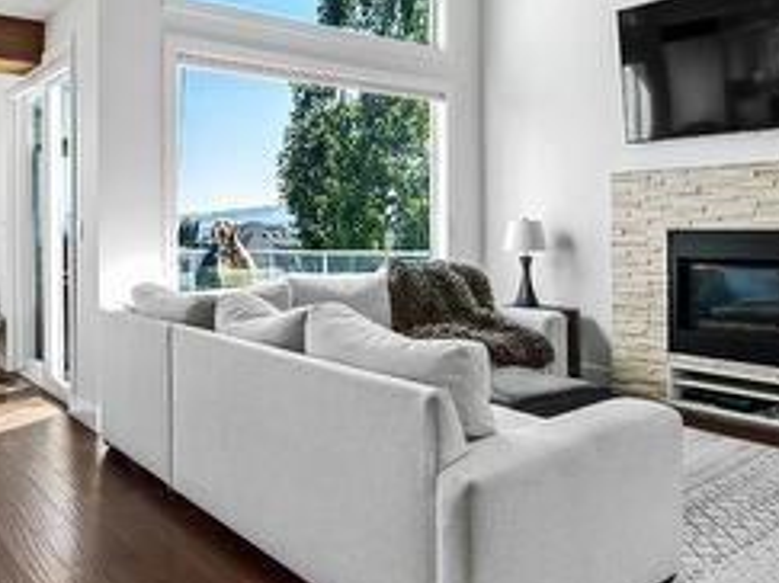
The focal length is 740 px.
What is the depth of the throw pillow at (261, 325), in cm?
277.5
